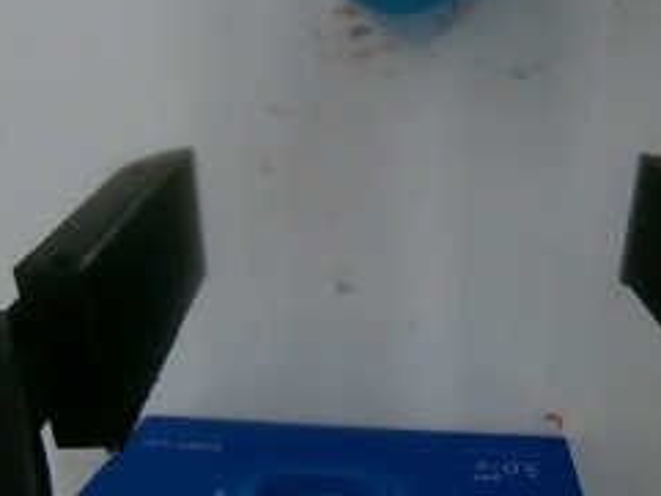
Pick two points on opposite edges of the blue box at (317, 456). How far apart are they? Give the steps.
Actual size ≈ 23.8 cm
Opposite edges: (119, 456), (569, 456)
Size in the image = 569 - 119 = 450 px
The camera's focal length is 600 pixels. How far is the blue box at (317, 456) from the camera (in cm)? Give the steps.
Distance = focal length * actual size / size in the image = 600 * 23.8 / 450 = 31.7 cm
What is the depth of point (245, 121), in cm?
31.2
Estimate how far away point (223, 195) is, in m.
0.322
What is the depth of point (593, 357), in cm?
31.0
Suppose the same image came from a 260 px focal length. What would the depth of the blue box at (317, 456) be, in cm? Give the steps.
Distance = focal length * actual size / size in the image = 260 * 23.8 / 450 = 13.8 cm
